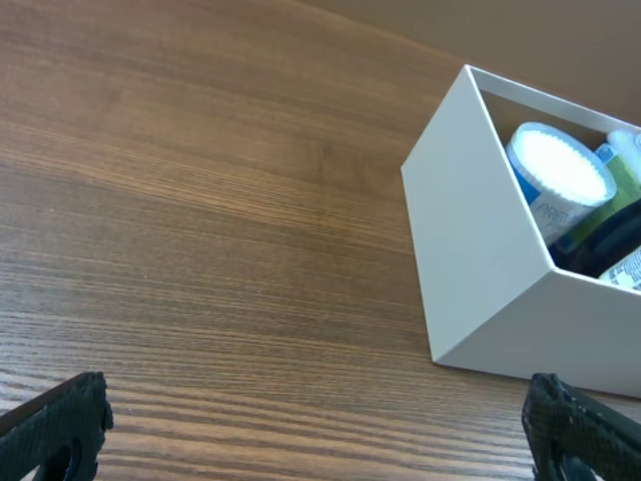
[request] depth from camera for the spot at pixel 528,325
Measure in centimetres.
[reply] The camera is separated from the spot at pixel 528,325 by 22.7cm.
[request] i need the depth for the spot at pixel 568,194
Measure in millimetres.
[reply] The distance from the camera to the spot at pixel 568,194 is 288mm.
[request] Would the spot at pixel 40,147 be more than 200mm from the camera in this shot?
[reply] yes
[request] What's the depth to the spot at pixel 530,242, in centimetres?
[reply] From the lens, the spot at pixel 530,242 is about 20.4cm away.
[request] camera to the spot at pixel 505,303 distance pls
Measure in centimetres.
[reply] The depth of the spot at pixel 505,303 is 21.4cm.
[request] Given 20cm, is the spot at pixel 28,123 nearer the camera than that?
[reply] no
